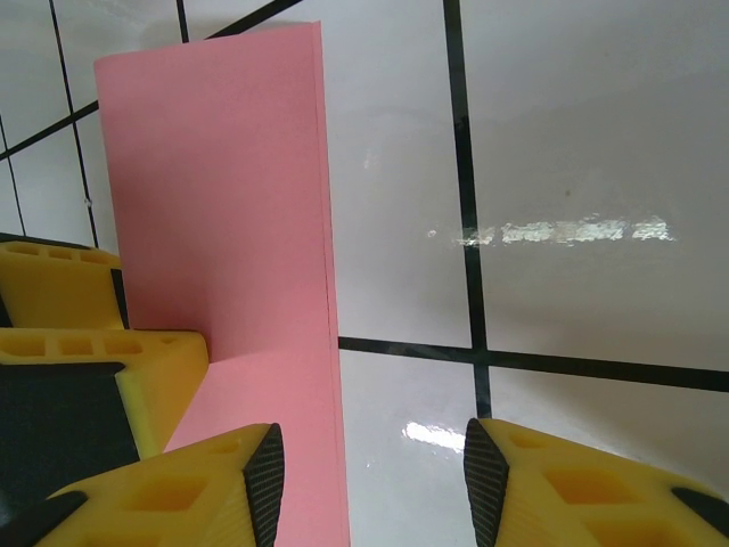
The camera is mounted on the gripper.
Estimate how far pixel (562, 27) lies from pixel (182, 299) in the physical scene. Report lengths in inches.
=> about 5.4 in
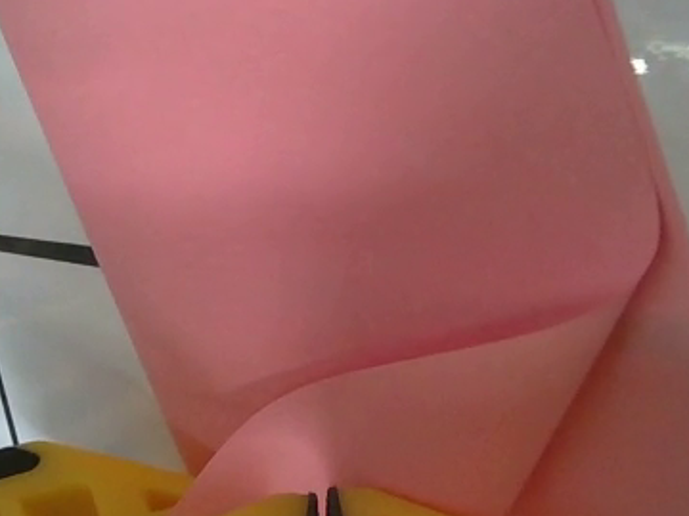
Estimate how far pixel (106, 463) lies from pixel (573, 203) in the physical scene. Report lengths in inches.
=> about 3.4 in
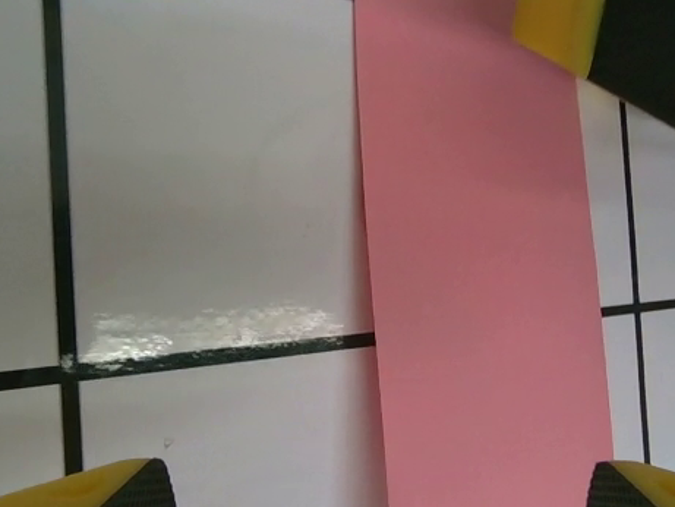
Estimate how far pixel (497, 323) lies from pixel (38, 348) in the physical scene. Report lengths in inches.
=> about 5.1 in
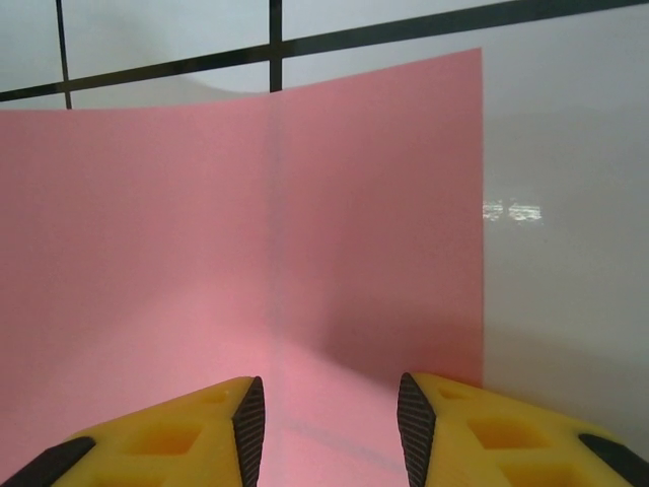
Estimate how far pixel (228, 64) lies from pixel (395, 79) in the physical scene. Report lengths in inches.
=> about 1.9 in
